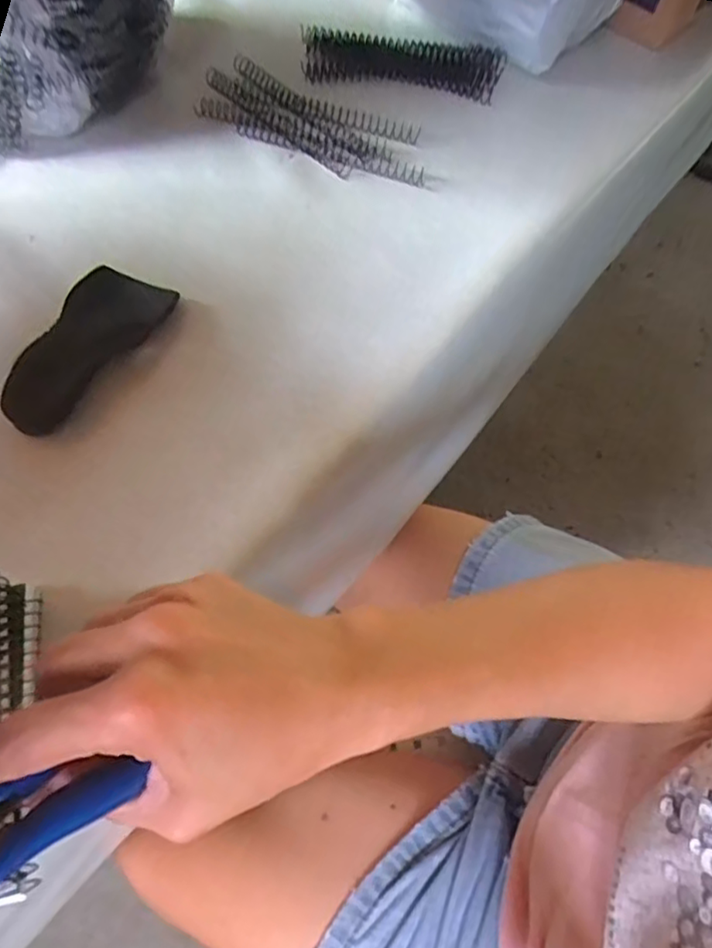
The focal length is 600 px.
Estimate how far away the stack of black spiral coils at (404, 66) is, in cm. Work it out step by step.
Endpoints: (305, 50), (501, 76)
Physical size ≈ 15.4 cm
Size in the image = √((501 − 305)² + (76 − 50)²) = 198 px
Distance = focal length × physical size ÷ size in the image = 600 × 15.4 ÷ 198 = 46.7 cm
